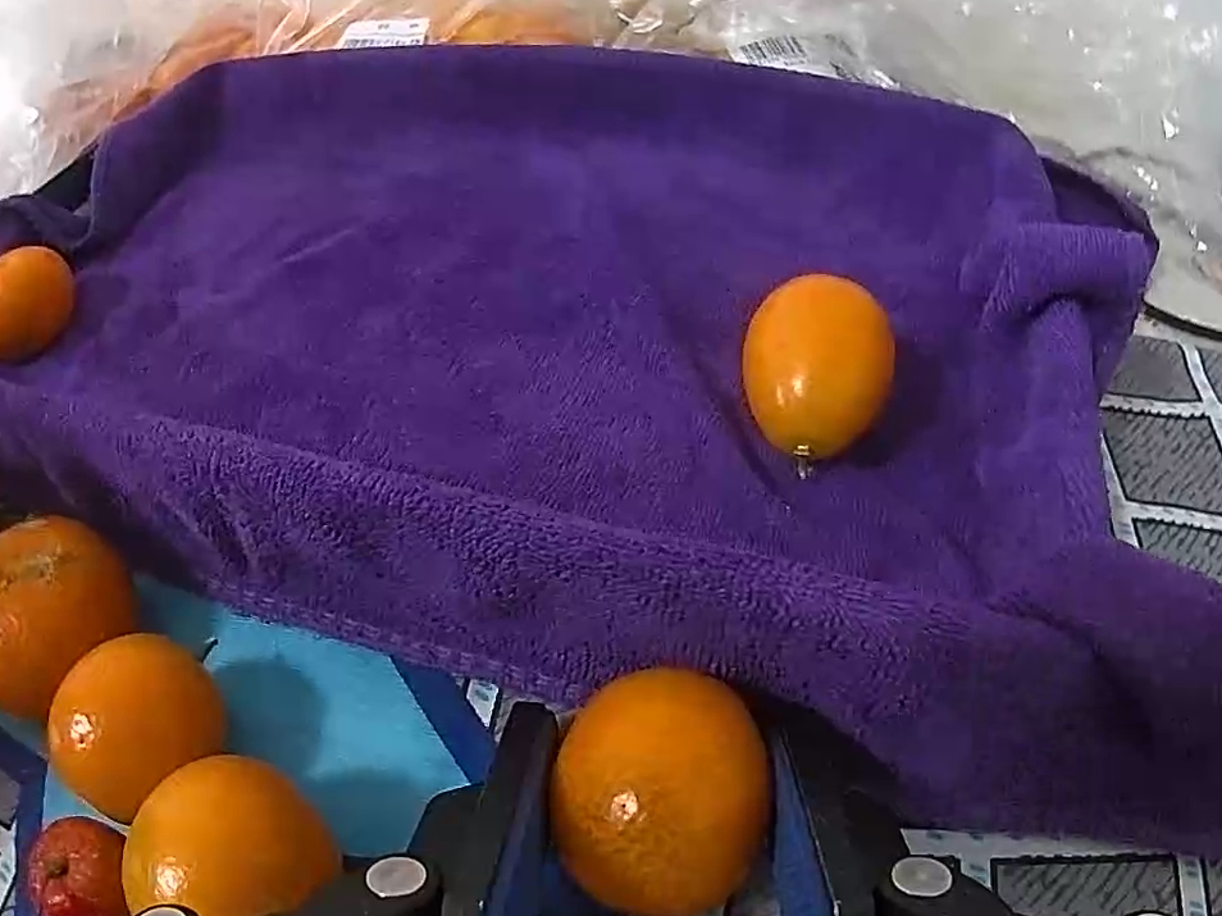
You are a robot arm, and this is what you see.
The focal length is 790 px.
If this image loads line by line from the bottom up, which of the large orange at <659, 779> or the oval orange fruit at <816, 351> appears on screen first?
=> the large orange
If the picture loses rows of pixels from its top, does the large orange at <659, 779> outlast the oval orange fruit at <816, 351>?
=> yes
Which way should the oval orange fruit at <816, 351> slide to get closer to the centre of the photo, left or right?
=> left
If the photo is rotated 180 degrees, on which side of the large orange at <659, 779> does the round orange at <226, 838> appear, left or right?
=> right
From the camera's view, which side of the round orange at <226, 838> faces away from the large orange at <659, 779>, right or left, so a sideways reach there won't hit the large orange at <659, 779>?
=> left
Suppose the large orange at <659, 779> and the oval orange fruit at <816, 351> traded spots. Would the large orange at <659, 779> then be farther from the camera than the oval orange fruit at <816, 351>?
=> yes
